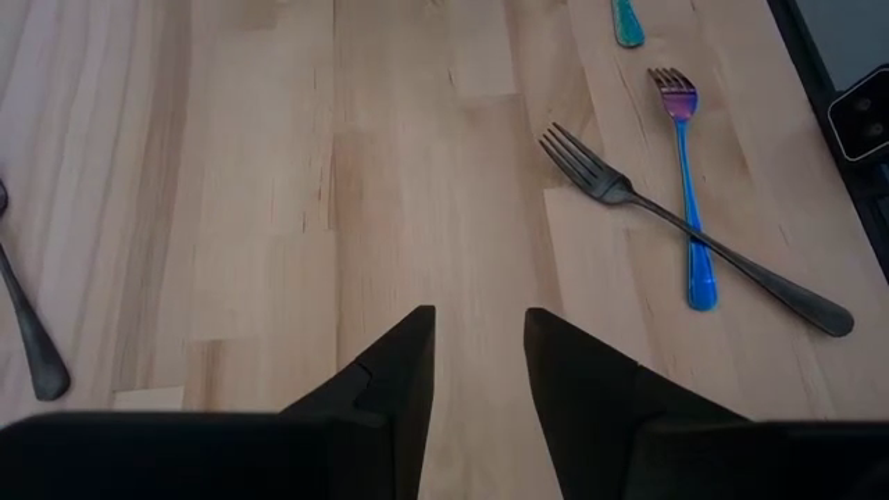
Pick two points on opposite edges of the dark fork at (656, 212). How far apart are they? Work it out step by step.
True size: about 21.1 cm
Opposite edges: (543, 140), (845, 334)
Size in pixels = sqrt((845 - 543)^2 + (334 - 140)^2) = 359 px
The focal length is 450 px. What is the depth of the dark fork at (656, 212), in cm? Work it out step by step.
Distance from the camera = focal length * true size / size in pixels = 450 * 21.1 / 359 = 26.4 cm
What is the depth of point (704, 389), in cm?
25.5
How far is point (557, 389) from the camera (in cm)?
8.5
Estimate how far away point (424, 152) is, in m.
0.31
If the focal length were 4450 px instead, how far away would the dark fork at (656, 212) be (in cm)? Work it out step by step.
Distance from the camera = focal length * true size / size in pixels = 4450 * 21.1 / 359 = 261.5 cm
